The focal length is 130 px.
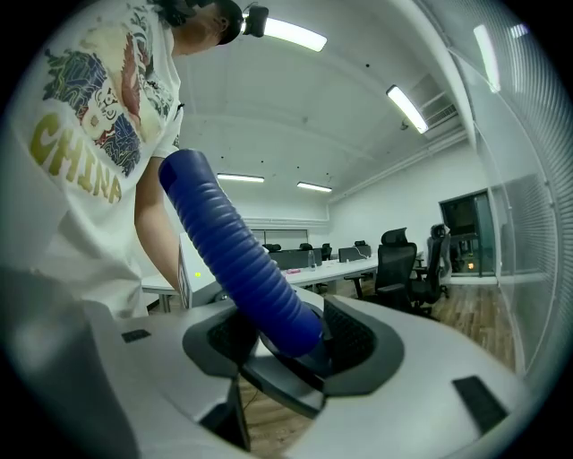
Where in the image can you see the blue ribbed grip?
[243,260]

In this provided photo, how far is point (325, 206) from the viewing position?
5753mm

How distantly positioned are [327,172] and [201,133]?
3737mm

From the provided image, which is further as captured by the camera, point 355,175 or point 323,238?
point 323,238

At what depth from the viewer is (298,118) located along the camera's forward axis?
91.80 inches

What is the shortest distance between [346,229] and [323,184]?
1.920m

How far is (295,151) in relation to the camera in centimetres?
326.0

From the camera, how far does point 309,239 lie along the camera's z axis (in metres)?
5.437

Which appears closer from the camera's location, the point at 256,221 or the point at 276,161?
the point at 276,161

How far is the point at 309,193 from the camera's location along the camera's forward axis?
5506 mm

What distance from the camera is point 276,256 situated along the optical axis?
1787mm

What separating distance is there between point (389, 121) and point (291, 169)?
2973 millimetres

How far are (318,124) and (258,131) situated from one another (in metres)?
1.328

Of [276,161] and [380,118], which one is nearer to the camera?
[380,118]

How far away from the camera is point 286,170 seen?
4.051 metres

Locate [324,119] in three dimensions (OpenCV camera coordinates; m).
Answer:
(0.730, -2.332, 2.352)

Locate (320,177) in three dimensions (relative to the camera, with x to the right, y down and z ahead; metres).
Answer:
(1.078, -1.803, 4.484)

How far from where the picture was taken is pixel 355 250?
244.2 cm
